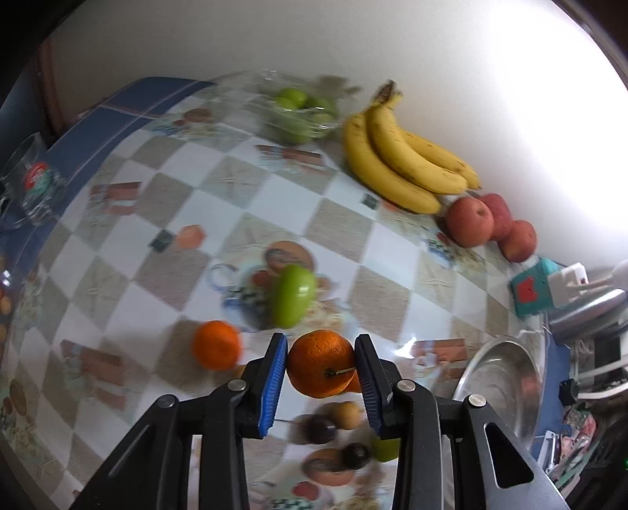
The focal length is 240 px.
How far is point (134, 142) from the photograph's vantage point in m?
0.232

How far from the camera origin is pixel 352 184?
0.293 metres

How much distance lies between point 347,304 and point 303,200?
0.410 feet

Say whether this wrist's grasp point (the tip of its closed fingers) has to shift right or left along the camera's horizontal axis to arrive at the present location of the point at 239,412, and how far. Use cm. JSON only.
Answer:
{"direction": "left", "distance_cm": 2.5}

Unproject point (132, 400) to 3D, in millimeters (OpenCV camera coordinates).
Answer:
(-165, 110, 145)

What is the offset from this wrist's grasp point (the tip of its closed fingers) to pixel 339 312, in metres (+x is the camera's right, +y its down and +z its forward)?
(0.021, 0.000, 0.097)

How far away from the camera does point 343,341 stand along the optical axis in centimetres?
11.5

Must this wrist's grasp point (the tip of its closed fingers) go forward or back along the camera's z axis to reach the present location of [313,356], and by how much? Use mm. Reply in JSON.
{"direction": "back", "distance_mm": 23}

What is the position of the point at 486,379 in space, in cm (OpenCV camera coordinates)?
(22.1, 13.5, 23.9)

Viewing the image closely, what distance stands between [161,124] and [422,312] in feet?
1.487

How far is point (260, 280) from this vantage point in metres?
0.220

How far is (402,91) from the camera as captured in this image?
279mm

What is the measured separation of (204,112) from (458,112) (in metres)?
0.405

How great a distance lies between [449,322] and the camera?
254mm

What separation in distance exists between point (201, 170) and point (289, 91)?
202mm

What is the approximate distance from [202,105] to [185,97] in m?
0.060

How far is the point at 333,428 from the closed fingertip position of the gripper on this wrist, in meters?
0.097

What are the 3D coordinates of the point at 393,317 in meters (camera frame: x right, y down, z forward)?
(0.077, 0.043, 0.237)

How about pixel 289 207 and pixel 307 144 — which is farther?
pixel 307 144

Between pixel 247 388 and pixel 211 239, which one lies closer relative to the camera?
pixel 247 388

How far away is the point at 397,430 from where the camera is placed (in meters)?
0.061

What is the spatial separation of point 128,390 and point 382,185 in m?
0.357

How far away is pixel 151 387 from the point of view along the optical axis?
15.6 centimetres

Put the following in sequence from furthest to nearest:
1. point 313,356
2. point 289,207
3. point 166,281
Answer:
point 289,207
point 166,281
point 313,356

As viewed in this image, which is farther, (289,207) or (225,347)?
(289,207)

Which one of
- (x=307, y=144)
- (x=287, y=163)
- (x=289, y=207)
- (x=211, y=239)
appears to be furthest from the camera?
(x=307, y=144)

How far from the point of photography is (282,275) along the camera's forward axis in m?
0.195
